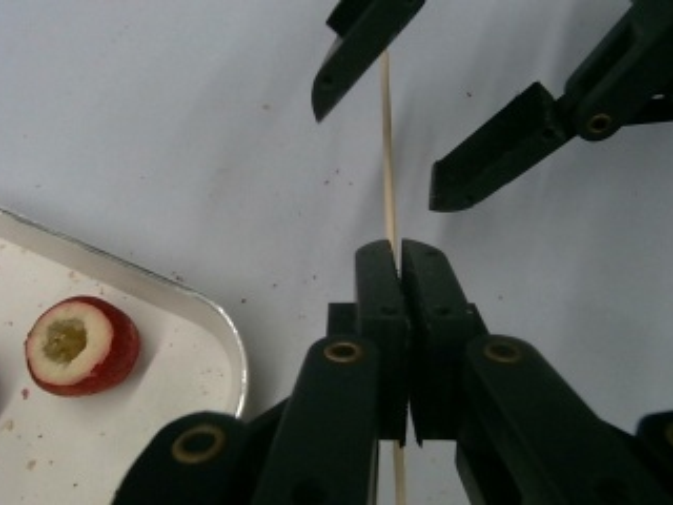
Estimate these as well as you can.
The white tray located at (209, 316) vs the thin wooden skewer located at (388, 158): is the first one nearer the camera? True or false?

true

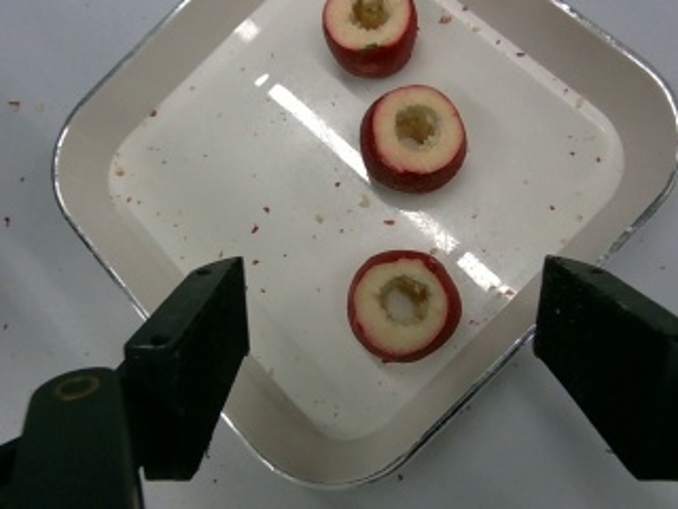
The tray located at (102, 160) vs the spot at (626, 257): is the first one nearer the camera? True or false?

false

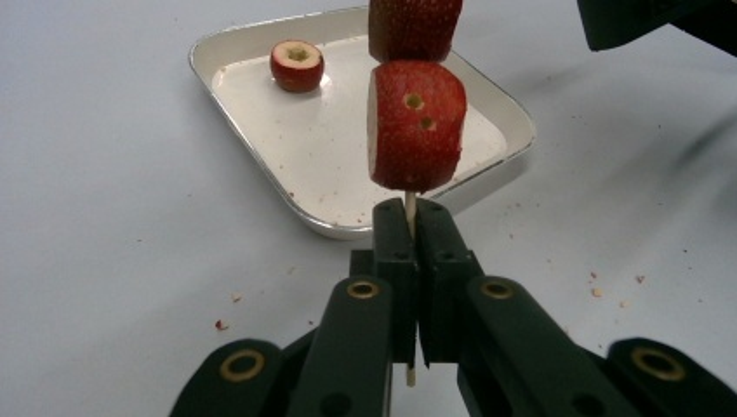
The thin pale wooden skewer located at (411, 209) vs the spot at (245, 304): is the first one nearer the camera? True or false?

true

